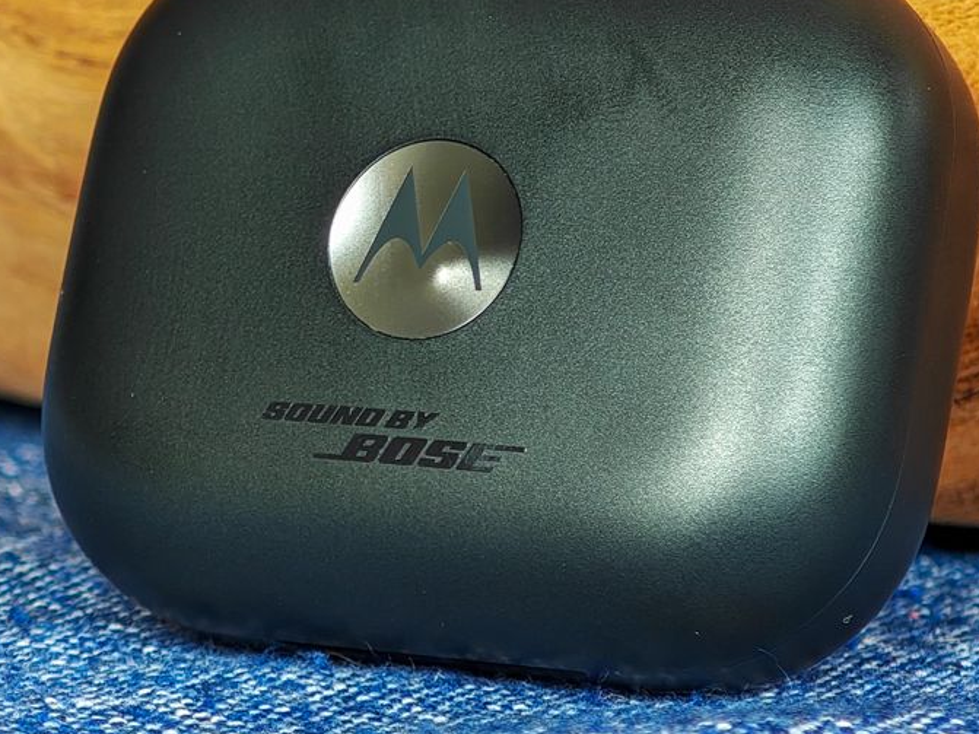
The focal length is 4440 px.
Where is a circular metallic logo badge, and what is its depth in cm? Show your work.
Position in the image: (423, 240)
Edges: (356, 318), (490, 158)
Apparent size = √((490 − 356)² + (318 − 158)²) = 209 px
True size ≈ 1.4 cm
Distance from the camera = focal length × true size / apparent size = 4440 × 1.4 / 209 = 29.7 cm
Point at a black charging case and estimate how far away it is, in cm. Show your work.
Position in the image: (517, 295)
Edges: (53, 330), (963, 269)
Apparent size = √((963 − 53)² + (330 − 269)²) = 912 px
True size ≈ 6.1 cm
Distance from the camera = focal length × true size / apparent size = 4440 × 6.1 / 912 = 29.7 cm
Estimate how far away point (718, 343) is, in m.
0.29
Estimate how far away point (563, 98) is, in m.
0.30
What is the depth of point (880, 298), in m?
0.29
